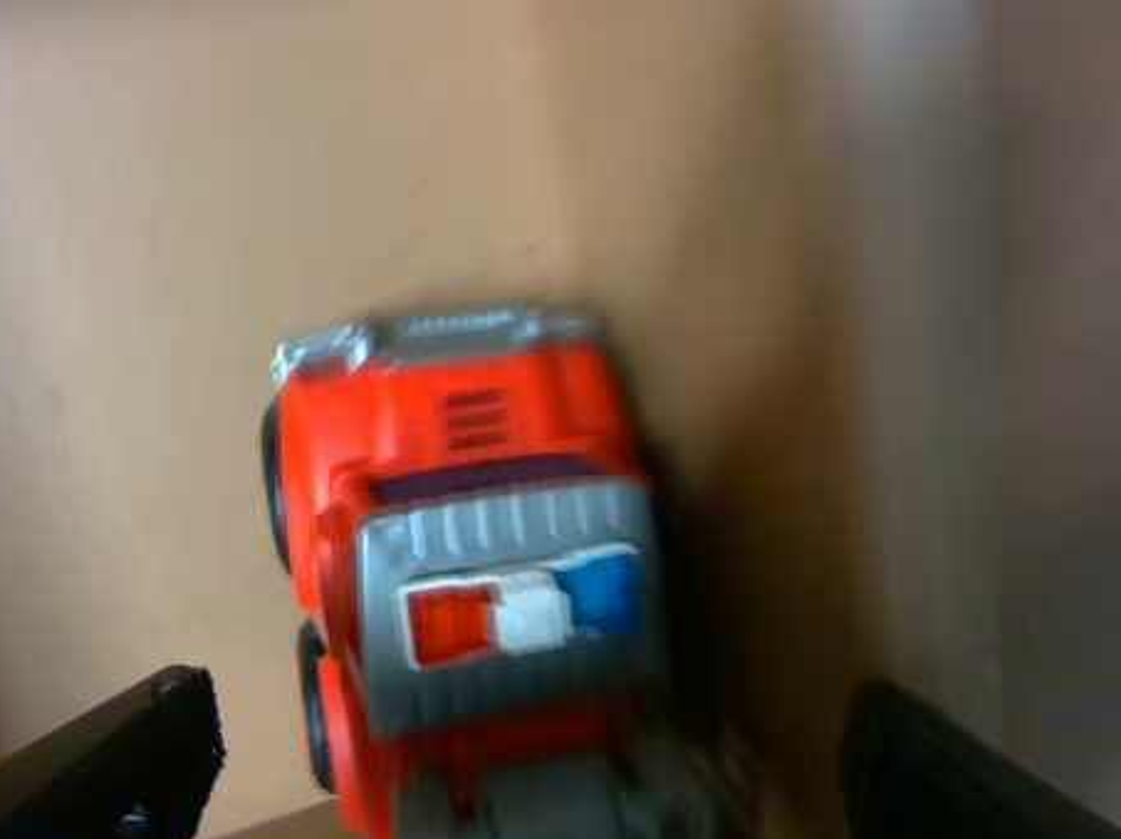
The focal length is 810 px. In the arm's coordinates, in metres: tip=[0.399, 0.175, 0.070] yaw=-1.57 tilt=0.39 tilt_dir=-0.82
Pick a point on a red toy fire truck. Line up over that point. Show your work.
Red toy fire truck: at (459, 483)
Spot straight below the gripper: (487, 682)
Error right in the image ≈ -0.002 m
Error up in the image ≈ 0.026 m
Image right, in the arm's axes = (cos(yaw), sin(yaw)) = (cos(-1.57), sin(-1.57)) = (0.001, -1.000)
Image up, in the arm's axes = (-sin(yaw), cos(yaw)) = (1.000, 0.001)
Move = error right × image right + error up × image up = -0.002 × (0.001, -1.000) + 0.026 × (1.000, 0.001) = (0.026, 0.002) m
Goal = tip + move = (0.399, 0.175) + (0.026, 0.002) = (0.425, 0.177) m
Distance to move = √(0.026² + 0.002²) = 0.026 m
Lined up before moving (within 0.02 m)? 0.026 ≥ 0.02, so no
